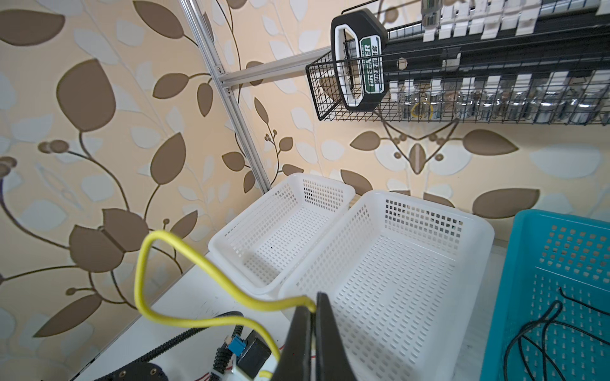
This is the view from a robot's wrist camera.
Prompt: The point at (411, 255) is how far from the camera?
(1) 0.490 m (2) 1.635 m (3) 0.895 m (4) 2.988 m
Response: 1

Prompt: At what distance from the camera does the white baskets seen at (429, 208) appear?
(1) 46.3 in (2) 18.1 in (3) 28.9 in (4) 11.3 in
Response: 2

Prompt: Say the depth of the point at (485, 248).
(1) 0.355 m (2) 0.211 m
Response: 1

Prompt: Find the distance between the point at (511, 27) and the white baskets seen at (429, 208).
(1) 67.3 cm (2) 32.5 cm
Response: 2

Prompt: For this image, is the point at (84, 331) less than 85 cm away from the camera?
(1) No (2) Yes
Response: 2

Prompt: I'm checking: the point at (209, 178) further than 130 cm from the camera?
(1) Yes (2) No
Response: 2

